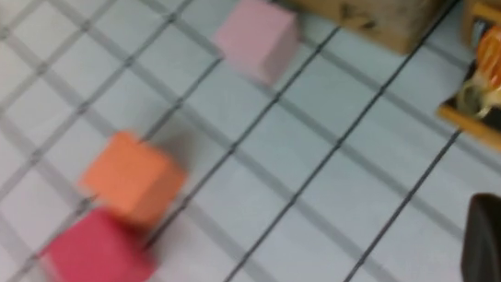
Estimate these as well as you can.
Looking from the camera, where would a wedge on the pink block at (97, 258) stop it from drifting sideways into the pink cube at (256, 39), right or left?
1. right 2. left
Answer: 1
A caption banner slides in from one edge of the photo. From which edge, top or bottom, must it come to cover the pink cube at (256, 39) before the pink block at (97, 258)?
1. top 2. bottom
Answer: 1
